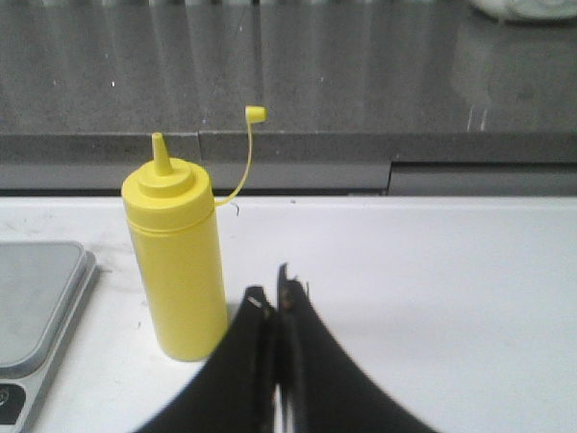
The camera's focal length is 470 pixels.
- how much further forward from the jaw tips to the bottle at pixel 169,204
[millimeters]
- 187 mm.
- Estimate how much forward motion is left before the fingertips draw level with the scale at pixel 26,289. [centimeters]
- 26.4 cm.
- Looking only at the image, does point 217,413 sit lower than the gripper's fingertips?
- Yes.
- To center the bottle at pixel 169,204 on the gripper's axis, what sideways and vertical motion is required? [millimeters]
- Left: 67 mm, down: 45 mm.
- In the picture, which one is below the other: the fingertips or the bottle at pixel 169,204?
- The fingertips.
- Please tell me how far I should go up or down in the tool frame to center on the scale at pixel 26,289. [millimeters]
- Down: 157 mm.
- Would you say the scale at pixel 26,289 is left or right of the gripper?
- Left.
